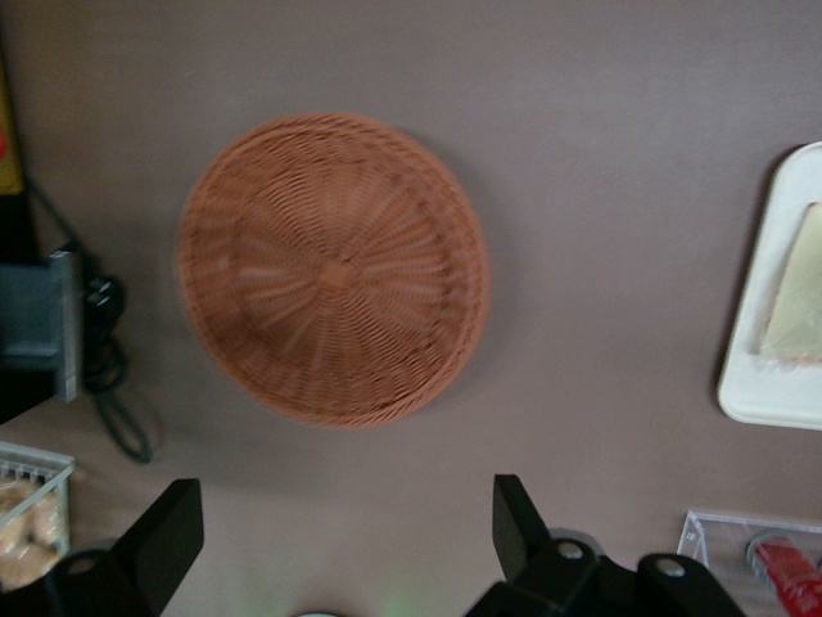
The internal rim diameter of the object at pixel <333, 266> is 0.273 m.
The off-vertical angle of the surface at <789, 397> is 89 degrees.
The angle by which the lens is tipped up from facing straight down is 18 degrees.
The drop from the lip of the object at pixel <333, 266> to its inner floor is 0.046 m.
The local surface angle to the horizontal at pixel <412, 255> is 2 degrees.
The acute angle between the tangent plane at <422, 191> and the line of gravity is 30 degrees.
